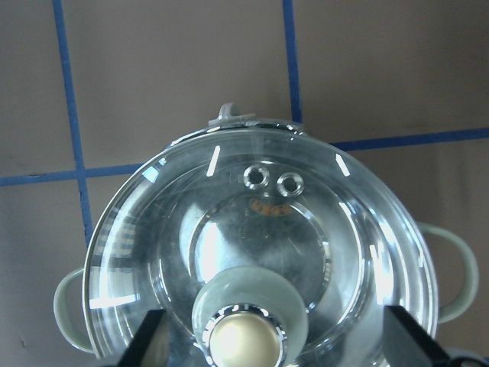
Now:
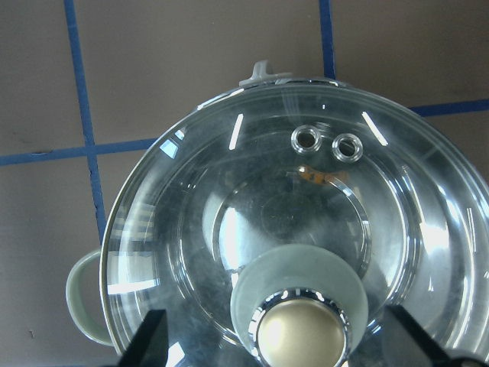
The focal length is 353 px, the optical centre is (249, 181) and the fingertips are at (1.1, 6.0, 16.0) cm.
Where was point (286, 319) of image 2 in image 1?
[235, 329]
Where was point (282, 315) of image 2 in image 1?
[231, 325]
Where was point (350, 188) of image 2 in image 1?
[311, 211]
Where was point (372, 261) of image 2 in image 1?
[332, 279]
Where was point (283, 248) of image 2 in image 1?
[235, 270]
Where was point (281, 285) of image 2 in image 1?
[233, 300]
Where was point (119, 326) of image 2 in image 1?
[100, 338]
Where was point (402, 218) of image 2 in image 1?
[357, 240]
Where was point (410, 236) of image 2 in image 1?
[365, 258]
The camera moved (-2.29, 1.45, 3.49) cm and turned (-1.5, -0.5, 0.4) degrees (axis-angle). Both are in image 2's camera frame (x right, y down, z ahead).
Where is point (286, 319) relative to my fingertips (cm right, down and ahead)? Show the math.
In image 1: (235, 329)
Lens distortion: small
With the camera's turn undone = (235, 329) rotated by (1.5, 0.5, -0.4) degrees = (239, 318)
Disparity in x = 239 - 286 = -47 px
Pixels from centre = 239 - 249 = -10 px
Depth = (focal length * move right - pixels from centre * move ahead) / disparity = (353 * (-2.29) - (-10) * 3.49) / (-47) = (-808.37 - (-34.9)) / (-47) = -773.47 / (-47) = 16.5 cm
Right of the camera = (x - centre x) * depth / focal length = (286 - 249) * 16.5 / 353 = 1.7 cm
Down from the camera = (y - centre y) * depth / focal length = (319 - 181) * 16.5 / 353 = 6.5 cm
Offset = (right, down, depth) - fingertips = (1.7, 6.5, 16.5) - (1.1, 6.0, 16.0) = (0.6, 0.5, 0.5) cm
Would the fingertips close on that exact spot? yes
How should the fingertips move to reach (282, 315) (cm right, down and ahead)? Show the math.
In image 1: (231, 325)
Lens distortion: small
With the camera's turn undone = (231, 325) rotated by (1.5, 0.5, -0.4) degrees = (235, 314)
Disparity in x = 235 - 282 = -47 px
Pixels from centre = 235 - 249 = -14 px
Depth = (focal length * move right - pixels from centre * move ahead) / disparity = (353 * (-2.29) - (-14) * 3.49) / (-47) = (-808.37 - (-48.86)) / (-47) = -759.51 / (-47) = 16.2 cm
Right of the camera = (x - centre x) * depth / focal length = (282 - 249) * 16.2 / 353 = 1.5 cm
Down from the camera = (y - centre y) * depth / focal length = (315 - 181) * 16.2 / 353 = 6.1 cm
Offset = (right, down, depth) - fingertips = (1.5, 6.1, 16.2) - (1.1, 6.0, 16.0) = (0.4, 0.1, 0.2) cm
Would the fingertips close on that exact spot? yes
